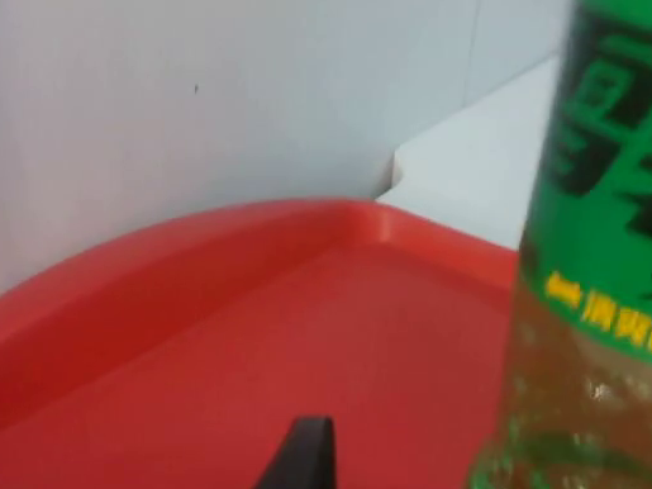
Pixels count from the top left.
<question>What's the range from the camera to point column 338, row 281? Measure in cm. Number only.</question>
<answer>31</answer>
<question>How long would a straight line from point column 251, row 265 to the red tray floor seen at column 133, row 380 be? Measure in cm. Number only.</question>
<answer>7</answer>
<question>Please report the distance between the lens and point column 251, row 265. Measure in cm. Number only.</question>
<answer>30</answer>
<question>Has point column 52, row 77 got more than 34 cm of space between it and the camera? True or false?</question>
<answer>False.</answer>
